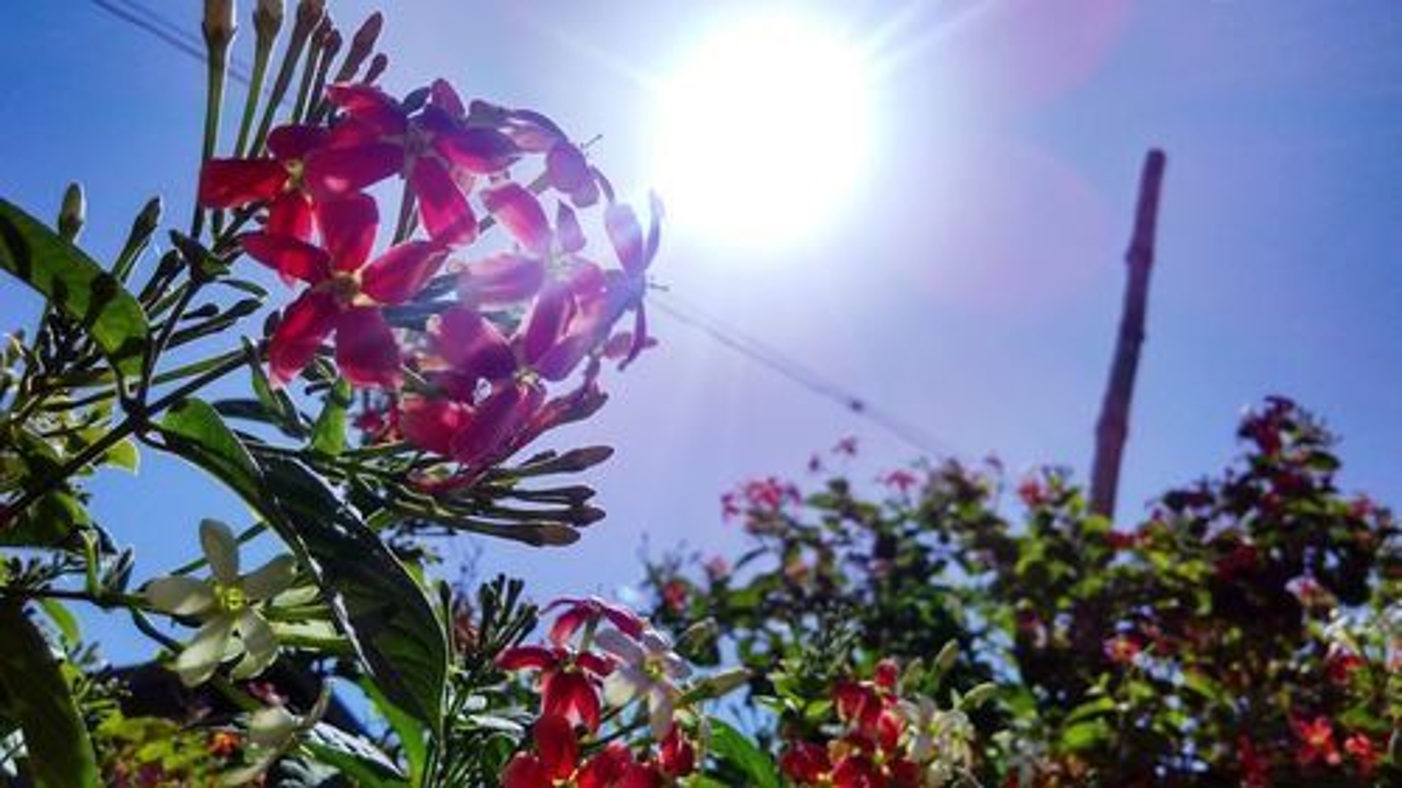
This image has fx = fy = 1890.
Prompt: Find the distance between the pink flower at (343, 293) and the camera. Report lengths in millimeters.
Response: Maybe 390 millimeters.

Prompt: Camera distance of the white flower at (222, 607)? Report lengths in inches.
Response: I'd say 15.6 inches.

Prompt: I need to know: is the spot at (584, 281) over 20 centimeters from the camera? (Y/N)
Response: Y

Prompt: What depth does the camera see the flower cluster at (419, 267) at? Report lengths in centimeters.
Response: The flower cluster at (419, 267) sits about 39.5 centimeters away.

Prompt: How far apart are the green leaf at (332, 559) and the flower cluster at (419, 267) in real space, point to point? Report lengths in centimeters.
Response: Roughly 6.5 centimeters in a straight line.

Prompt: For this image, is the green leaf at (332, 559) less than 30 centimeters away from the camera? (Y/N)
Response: N

